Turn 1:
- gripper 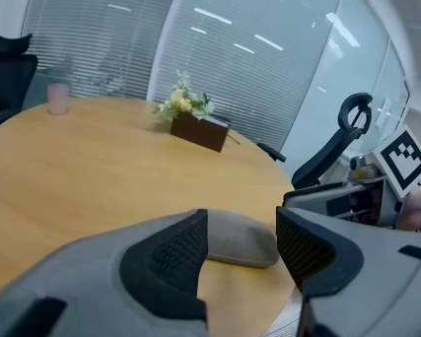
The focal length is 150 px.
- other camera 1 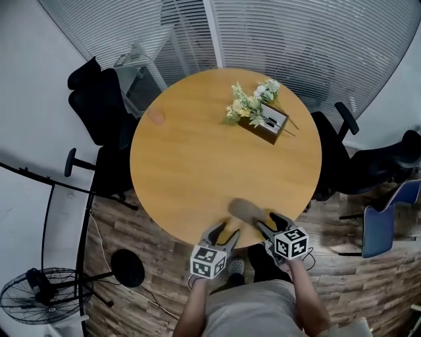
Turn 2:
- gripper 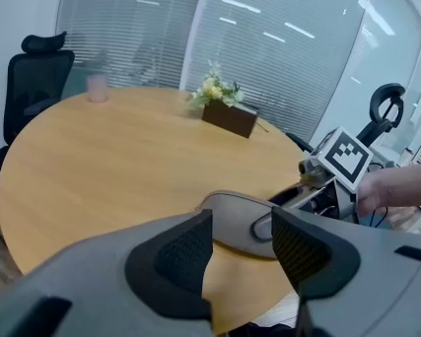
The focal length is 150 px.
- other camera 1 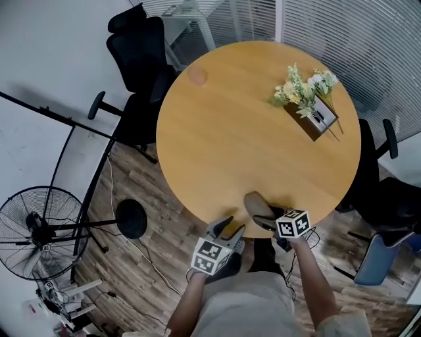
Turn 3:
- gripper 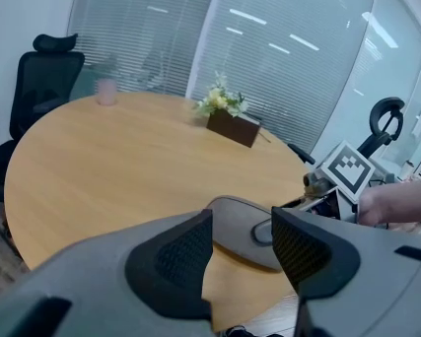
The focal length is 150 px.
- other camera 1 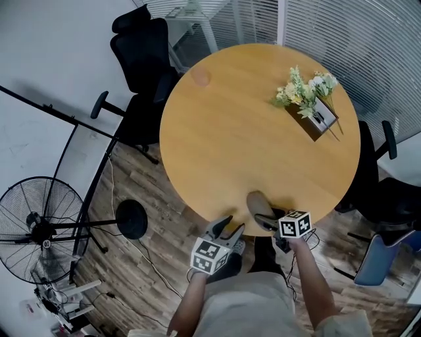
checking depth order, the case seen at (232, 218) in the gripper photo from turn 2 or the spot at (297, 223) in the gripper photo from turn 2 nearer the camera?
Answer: It looks like the spot at (297, 223) in the gripper photo from turn 2 is nearer.
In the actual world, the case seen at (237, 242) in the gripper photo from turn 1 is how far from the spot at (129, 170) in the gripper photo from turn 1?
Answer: ~0.266 metres
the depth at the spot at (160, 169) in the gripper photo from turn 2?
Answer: 0.321 metres or so.
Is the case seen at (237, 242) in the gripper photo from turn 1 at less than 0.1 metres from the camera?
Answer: No.
